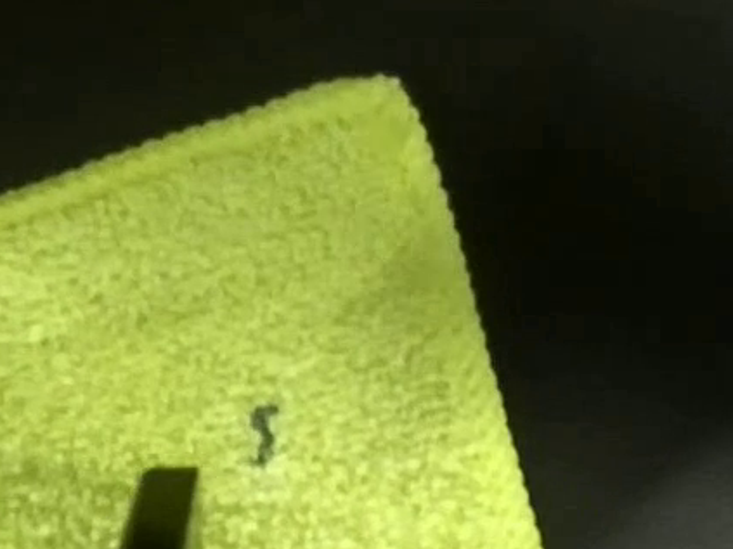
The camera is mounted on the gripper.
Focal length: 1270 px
Seen from the camera, the spot at 498,369 lies at a depth of 18.5 cm.
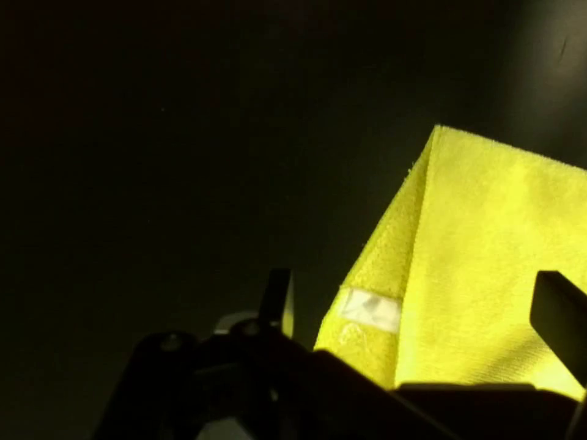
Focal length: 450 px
Seen from the camera, the spot at 423,341 lies at a depth of 24.7 cm.
